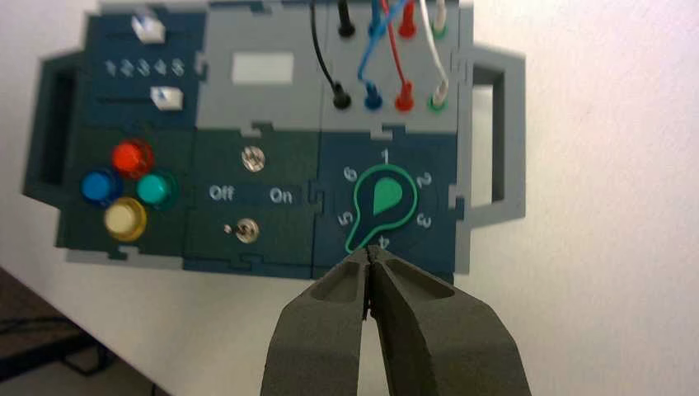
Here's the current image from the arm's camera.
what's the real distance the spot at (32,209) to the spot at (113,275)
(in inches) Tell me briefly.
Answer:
They're about 4.6 inches apart.
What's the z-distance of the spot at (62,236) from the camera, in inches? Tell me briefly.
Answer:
Depth: 10.7 inches.
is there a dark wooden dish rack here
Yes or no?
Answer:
No.
